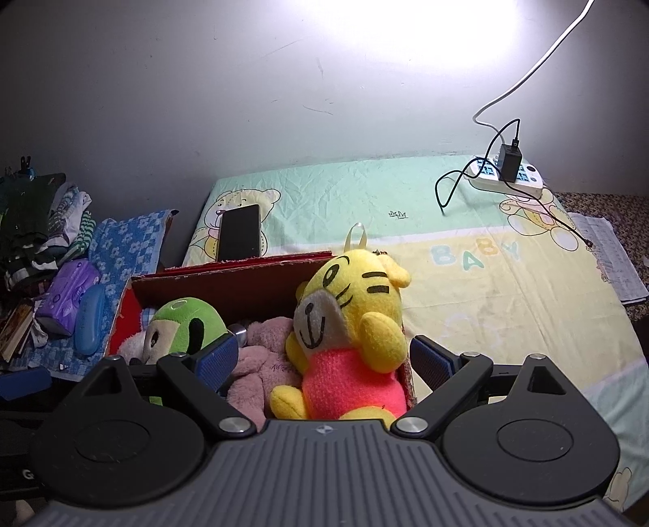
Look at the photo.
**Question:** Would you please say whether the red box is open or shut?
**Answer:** Open

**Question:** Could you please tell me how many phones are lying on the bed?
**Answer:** There is one phone on the bed.

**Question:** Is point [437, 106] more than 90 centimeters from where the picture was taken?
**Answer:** No.

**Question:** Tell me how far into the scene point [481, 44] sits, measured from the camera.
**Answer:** 43.8 centimeters.

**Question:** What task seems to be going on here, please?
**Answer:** Sorting or packing stuffed toys

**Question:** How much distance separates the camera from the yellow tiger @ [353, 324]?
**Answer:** 21.3 centimeters.

